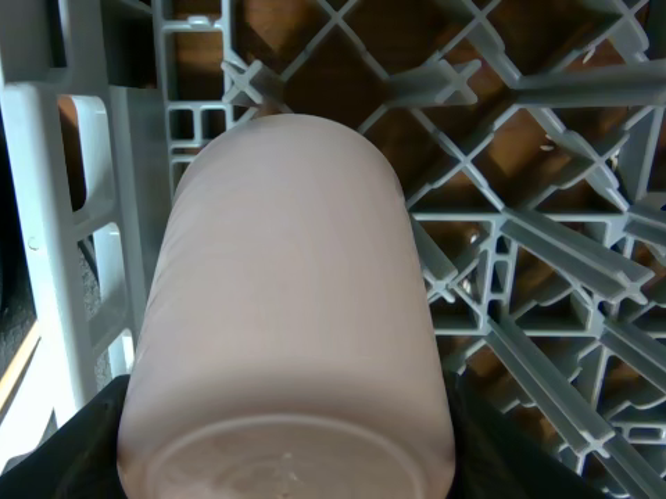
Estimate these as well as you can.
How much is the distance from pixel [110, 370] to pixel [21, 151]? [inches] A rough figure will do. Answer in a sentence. The vector from pixel [110, 370] to pixel [21, 151] has a length of 3 inches.
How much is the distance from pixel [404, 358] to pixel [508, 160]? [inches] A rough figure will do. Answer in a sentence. The vector from pixel [404, 358] to pixel [508, 160] has a length of 6 inches.
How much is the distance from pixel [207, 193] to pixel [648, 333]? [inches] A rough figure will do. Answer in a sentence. The vector from pixel [207, 193] to pixel [648, 333] has a length of 8 inches.
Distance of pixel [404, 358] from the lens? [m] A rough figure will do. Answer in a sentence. From the lens, pixel [404, 358] is about 0.08 meters away.
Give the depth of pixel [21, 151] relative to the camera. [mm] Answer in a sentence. Pixel [21, 151] sits 104 millimeters from the camera.
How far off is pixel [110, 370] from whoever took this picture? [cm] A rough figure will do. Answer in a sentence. The z-distance from the camera to pixel [110, 370] is 15 centimeters.
